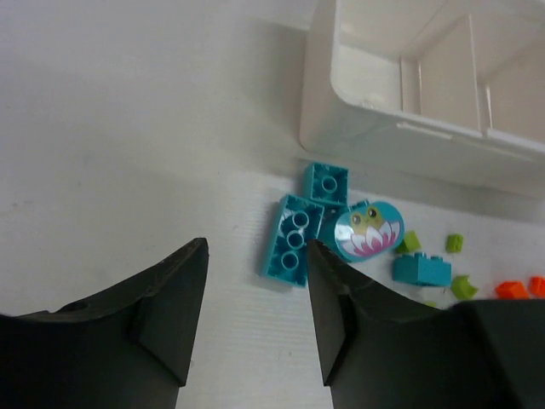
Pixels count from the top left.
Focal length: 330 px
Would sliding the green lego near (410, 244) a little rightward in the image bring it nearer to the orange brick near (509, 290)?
yes
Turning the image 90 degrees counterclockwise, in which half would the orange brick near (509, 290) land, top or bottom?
top
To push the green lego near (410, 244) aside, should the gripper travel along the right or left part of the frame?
right
